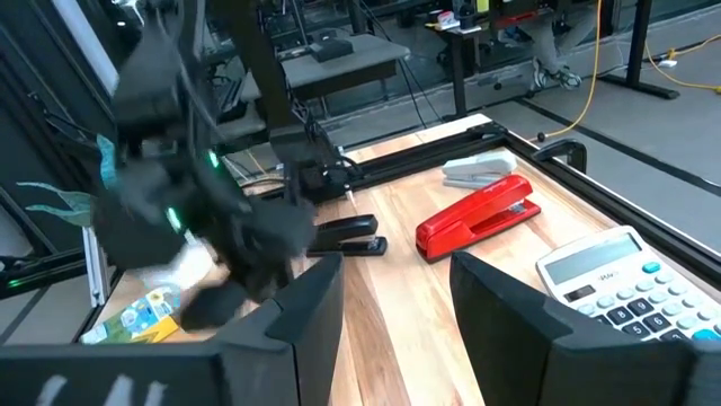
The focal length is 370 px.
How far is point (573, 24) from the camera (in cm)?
275.9
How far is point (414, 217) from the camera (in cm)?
56.0
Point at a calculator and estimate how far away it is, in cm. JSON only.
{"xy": [606, 276], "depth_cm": 35.7}
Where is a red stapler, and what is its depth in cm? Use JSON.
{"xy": [497, 206], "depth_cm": 47.4}
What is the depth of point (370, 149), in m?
0.797
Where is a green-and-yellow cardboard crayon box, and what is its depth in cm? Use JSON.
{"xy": [143, 323], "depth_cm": 45.3}
